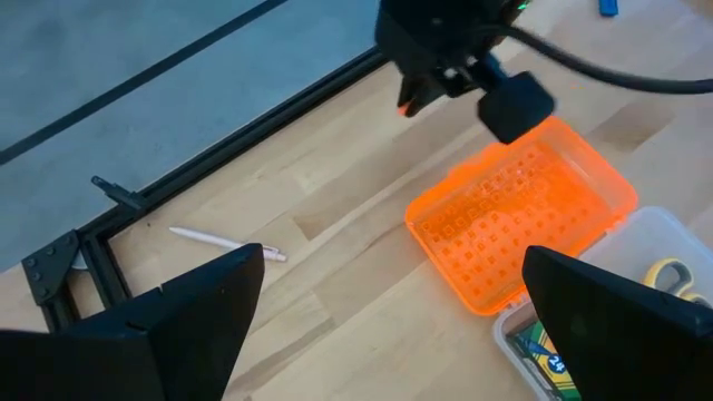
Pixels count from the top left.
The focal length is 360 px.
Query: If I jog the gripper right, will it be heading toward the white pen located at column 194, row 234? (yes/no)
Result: no
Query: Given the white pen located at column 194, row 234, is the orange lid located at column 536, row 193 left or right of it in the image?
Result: right
